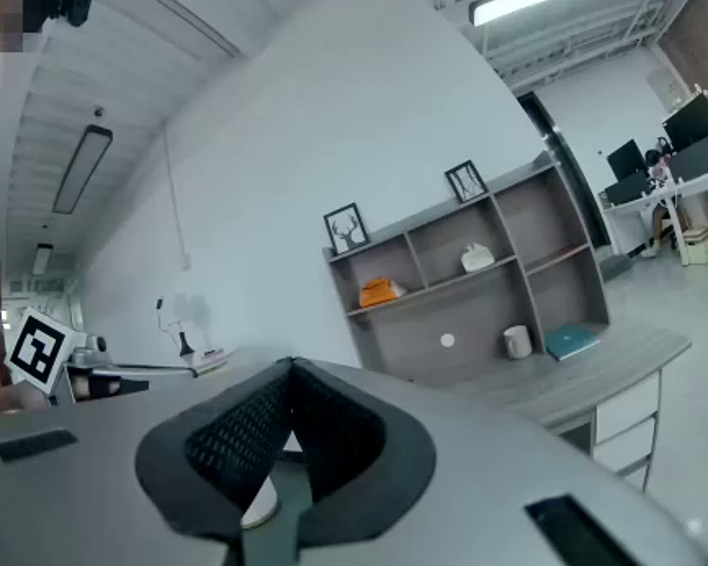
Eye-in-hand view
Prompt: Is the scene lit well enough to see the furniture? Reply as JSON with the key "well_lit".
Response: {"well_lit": true}

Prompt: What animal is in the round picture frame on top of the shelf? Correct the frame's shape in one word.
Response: Rectangular

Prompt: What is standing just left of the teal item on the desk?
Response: It is a light-coloured mug.

Prompt: I'd like the distance from the camera to the orange pack @ [381, 293].
Response: 35.7 in

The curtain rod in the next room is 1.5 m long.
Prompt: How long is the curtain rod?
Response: 1.5 m long

